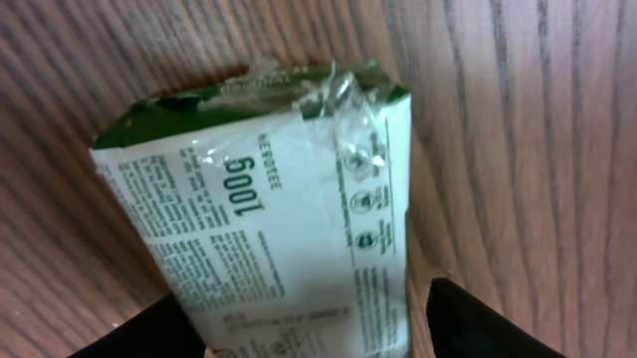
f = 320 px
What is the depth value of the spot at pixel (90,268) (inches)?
Roughly 3.8 in from the viewpoint.
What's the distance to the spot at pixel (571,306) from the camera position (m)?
I'd estimate 0.131 m.
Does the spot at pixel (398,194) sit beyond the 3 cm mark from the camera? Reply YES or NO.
YES
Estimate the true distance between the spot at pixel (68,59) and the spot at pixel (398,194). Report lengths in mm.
It comes to 78 mm.
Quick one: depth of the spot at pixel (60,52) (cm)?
Depth: 7.1 cm.
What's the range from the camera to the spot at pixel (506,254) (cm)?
Depth: 11.4 cm.
